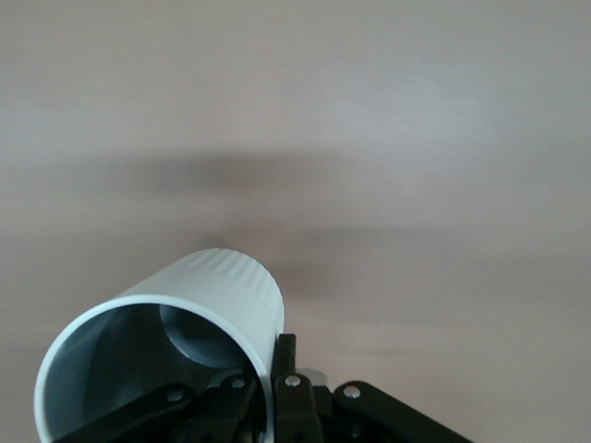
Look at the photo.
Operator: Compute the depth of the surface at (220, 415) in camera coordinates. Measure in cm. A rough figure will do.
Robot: 9
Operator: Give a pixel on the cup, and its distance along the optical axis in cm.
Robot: (176, 342), 20 centimeters
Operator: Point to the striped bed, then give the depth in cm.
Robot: not in view
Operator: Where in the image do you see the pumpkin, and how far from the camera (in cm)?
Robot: not found
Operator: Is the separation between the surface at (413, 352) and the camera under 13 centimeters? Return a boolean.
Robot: false
